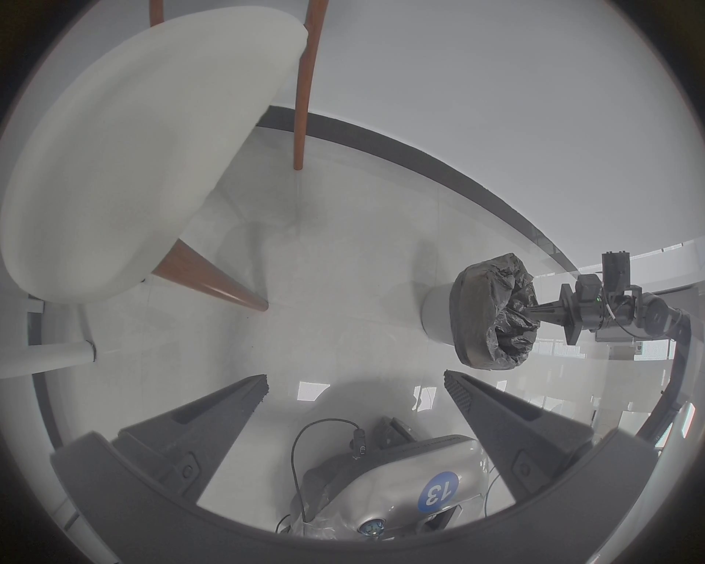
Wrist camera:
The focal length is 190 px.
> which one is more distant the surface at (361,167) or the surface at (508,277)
The surface at (361,167).
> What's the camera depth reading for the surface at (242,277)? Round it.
About 42 centimetres.
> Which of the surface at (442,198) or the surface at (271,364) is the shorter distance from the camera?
The surface at (271,364).
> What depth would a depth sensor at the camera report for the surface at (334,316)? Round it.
About 46 centimetres.
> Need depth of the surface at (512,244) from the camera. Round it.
About 71 centimetres.
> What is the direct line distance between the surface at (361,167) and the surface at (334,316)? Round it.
About 46 centimetres.
